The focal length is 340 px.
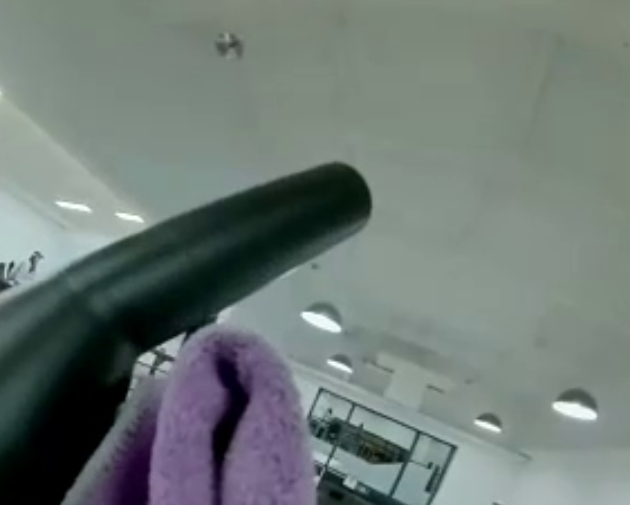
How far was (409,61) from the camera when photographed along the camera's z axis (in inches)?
95.74

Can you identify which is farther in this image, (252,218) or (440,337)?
(440,337)

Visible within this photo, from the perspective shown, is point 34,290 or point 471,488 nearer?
point 34,290

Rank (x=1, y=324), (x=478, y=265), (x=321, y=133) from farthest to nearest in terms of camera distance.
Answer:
(x=478, y=265) > (x=321, y=133) > (x=1, y=324)

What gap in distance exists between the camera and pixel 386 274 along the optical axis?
4.275 meters

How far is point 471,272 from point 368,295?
1424 mm

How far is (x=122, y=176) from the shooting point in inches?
101.20

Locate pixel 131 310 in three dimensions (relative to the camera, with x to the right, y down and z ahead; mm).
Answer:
(-59, 17, 98)

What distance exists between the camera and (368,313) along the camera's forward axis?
16.485ft

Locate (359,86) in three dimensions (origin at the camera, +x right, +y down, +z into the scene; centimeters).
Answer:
(37.3, -127.4, 267.0)

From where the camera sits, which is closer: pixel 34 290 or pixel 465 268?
pixel 34 290

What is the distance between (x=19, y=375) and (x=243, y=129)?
340.1cm

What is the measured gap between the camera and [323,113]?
2922mm

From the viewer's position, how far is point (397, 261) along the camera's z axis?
4035 mm

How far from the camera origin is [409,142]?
293.1cm

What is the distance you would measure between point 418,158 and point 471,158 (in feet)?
1.437

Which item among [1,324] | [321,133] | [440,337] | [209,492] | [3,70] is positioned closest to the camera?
[209,492]

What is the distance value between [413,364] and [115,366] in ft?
20.075

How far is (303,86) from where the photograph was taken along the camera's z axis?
9.082ft

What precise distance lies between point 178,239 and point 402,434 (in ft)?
23.454

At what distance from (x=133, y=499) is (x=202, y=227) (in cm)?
10.2

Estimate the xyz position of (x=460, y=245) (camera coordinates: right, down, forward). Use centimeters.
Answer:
(149.2, -10.6, 356.2)

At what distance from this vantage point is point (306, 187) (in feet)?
0.562
